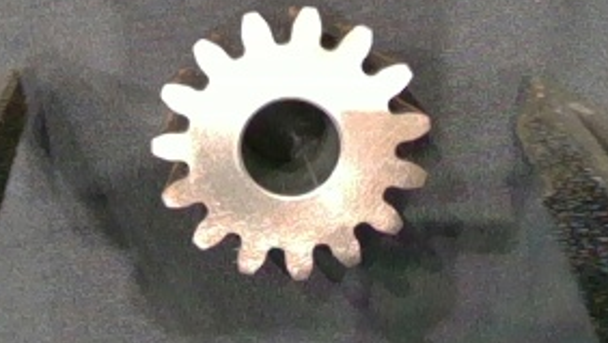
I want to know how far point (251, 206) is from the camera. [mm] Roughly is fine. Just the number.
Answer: 111
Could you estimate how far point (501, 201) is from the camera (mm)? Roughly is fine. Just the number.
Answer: 141
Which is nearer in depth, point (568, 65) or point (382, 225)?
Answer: point (382, 225)
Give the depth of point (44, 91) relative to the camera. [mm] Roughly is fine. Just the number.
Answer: 127
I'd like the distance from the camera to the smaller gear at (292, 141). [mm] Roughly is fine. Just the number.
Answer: 133
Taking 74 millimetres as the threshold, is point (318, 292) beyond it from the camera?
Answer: yep
